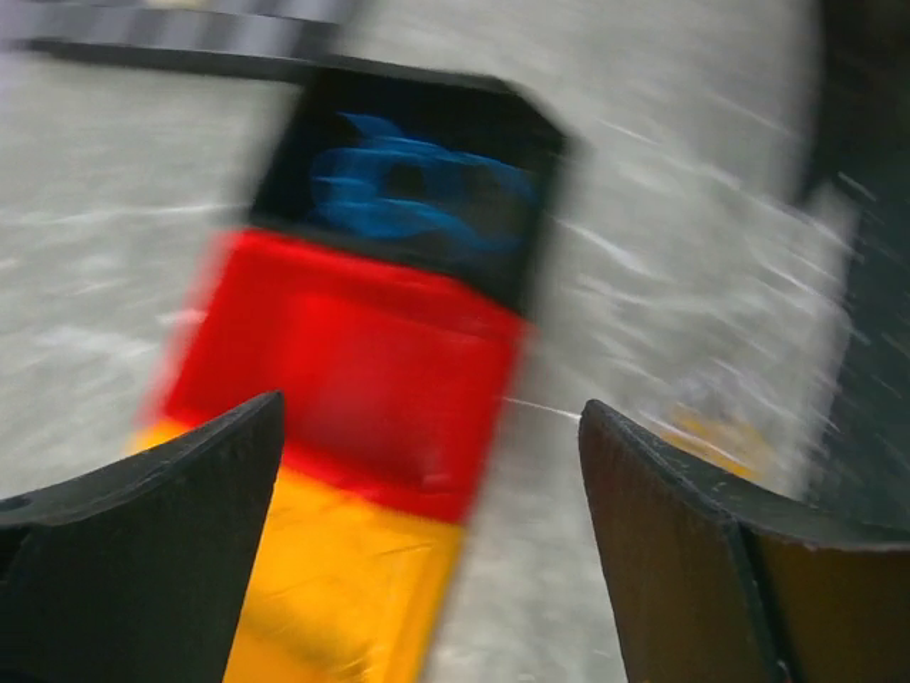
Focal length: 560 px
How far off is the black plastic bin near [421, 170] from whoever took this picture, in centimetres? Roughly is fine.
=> It's about 38 centimetres away.
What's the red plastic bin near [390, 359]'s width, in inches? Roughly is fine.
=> Best guess: 5 inches.
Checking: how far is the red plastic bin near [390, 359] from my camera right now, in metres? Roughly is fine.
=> Depth: 0.37 metres.
